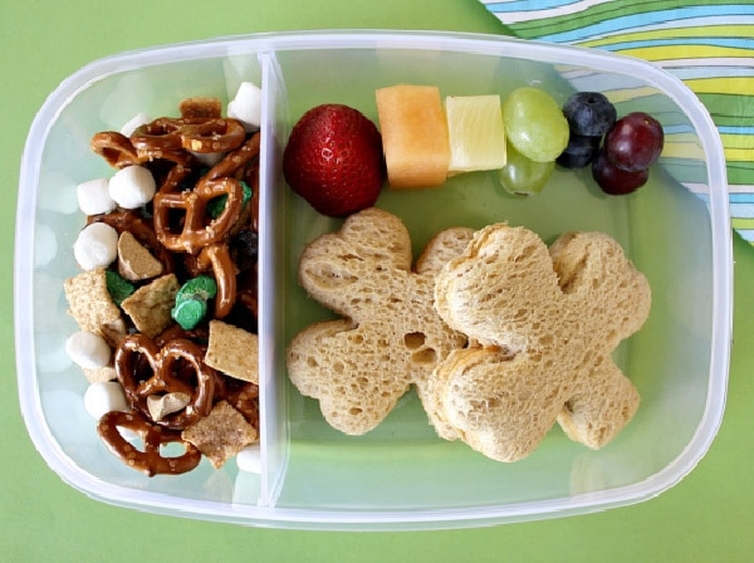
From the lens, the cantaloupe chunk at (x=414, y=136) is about three hundred thirty-four millimetres away.
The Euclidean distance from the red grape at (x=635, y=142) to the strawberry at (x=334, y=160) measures ninety-four millimetres.
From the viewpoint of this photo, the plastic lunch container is three hundred sixty-five millimetres away.
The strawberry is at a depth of three hundred thirty-two millimetres.
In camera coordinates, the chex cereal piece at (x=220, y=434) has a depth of three hundred thirty-one millimetres.
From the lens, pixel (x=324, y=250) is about three hundred forty-four millimetres away.
